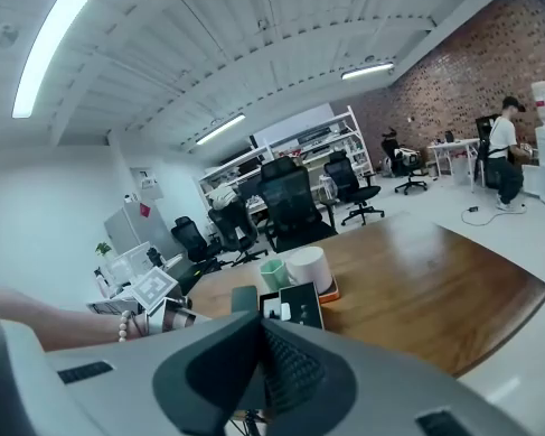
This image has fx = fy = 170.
Q: How far into the scene is the point at (159, 258), counting from the camera? Report lengths in metres. Leave out the unit.
A: 1.115
Q: How far into the scene is the point at (281, 316), counting from the camera? Report lengths in metres. Leave out the unit.
A: 0.261
Q: How far into the scene is the point at (369, 254), counting from the camera? Report lengths in metres. Leave out the unit.
A: 0.443
